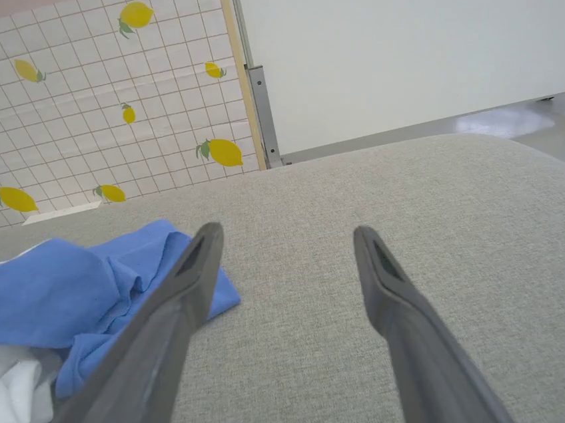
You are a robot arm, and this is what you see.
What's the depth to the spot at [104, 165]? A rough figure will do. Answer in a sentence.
From the lens, the spot at [104, 165] is about 85 centimetres away.
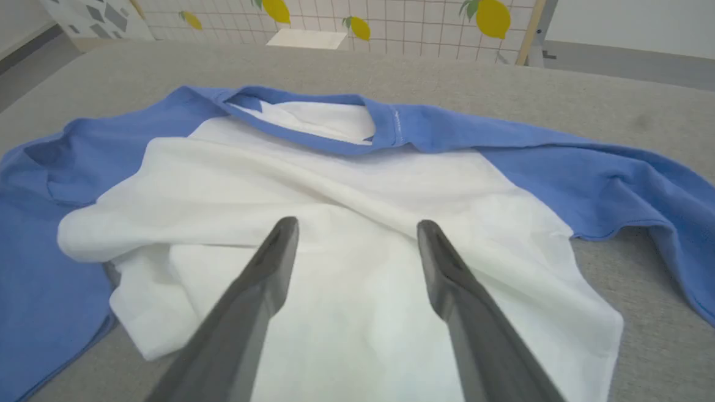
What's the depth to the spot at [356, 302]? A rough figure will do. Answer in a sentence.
From the lens, the spot at [356, 302] is about 16 centimetres away.
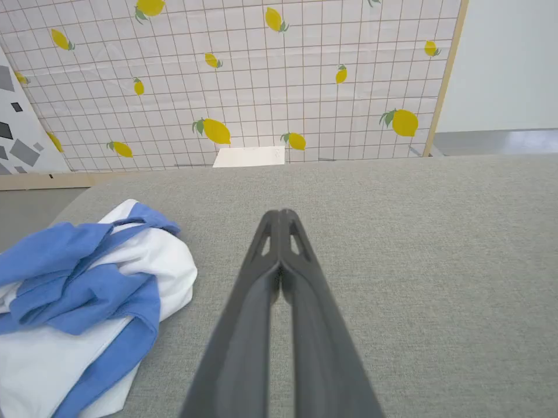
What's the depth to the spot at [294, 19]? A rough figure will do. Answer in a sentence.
From the lens, the spot at [294, 19] is about 69 centimetres away.
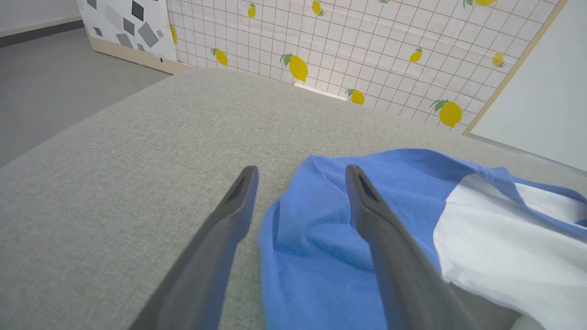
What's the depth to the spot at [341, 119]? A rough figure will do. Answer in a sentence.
From the lens, the spot at [341, 119] is about 32 centimetres away.
